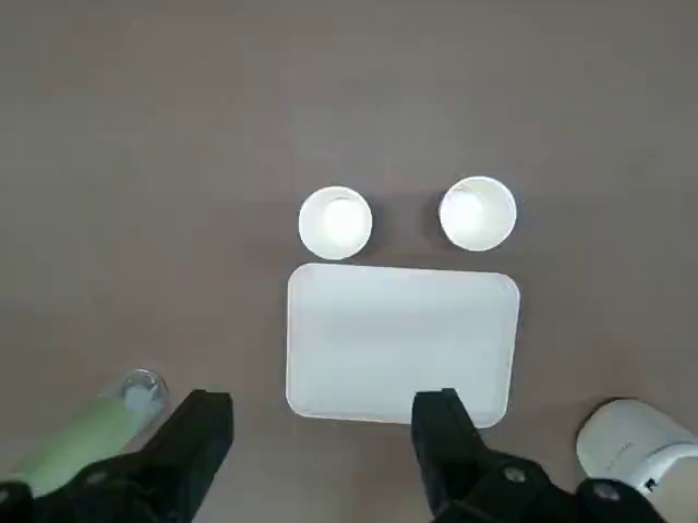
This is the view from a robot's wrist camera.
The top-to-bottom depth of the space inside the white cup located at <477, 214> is 102 mm.
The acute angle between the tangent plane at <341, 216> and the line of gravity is 84°.
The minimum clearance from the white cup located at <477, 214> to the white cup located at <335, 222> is 87 mm.
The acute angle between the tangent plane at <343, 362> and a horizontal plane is 0°.
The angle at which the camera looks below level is 81°.
